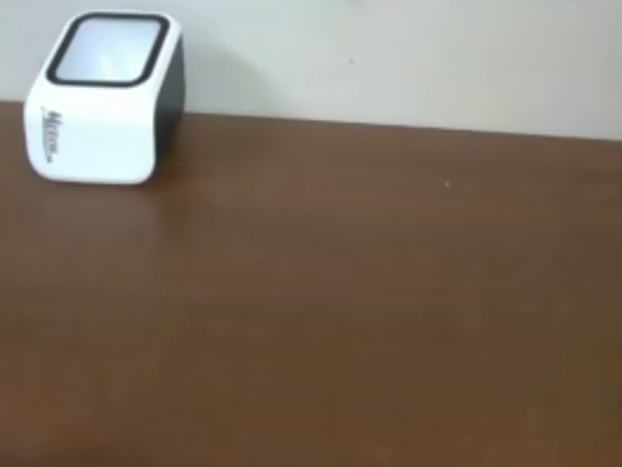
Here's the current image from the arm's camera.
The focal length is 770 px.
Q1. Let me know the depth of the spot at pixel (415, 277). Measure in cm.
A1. 44.0 centimeters

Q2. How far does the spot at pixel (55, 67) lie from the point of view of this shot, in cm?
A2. 54.2 centimeters

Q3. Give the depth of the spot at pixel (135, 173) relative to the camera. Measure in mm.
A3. 531 millimeters

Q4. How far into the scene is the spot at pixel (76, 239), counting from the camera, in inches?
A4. 18.8 inches

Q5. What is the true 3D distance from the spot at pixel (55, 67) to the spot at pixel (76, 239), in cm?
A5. 14.0 centimeters

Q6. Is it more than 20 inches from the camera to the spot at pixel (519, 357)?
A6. no

